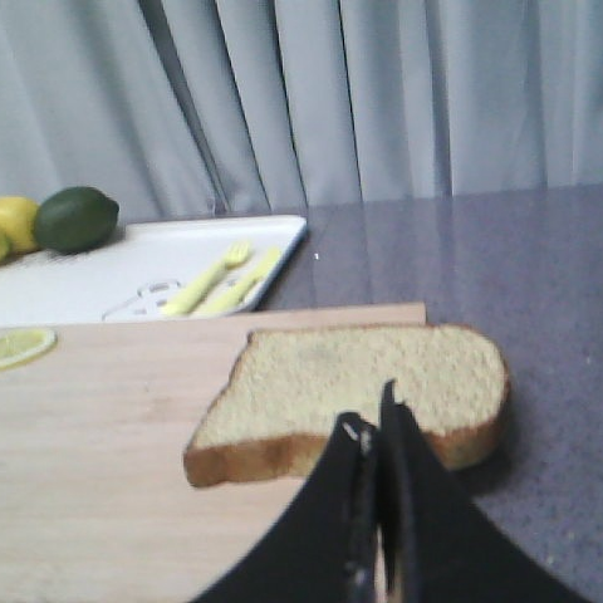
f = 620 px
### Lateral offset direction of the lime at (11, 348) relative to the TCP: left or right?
left

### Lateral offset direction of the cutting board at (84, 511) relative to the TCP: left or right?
left

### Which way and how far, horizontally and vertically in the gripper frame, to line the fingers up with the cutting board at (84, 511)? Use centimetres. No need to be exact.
12 left / 11 down

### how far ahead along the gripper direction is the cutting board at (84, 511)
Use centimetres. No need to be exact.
11

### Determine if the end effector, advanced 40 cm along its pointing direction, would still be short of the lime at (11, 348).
No.

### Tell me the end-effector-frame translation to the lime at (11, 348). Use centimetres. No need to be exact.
24 left / 11 down / 27 forward

